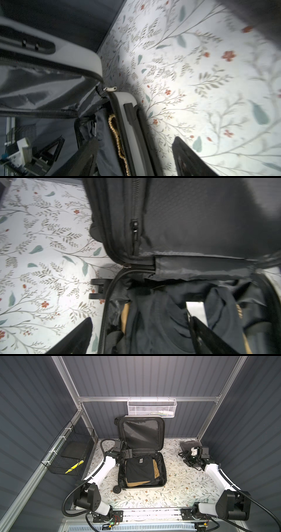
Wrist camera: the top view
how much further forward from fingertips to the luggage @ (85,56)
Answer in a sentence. To be level with the luggage @ (85,56), the gripper must still advance 18.9 cm.
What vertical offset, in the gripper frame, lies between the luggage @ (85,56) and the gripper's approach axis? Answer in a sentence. In the gripper frame, the vertical correction needed to align with the luggage @ (85,56) is 3.8 cm up.
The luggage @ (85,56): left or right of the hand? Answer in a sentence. From the hand's current position, the luggage @ (85,56) is to the left.
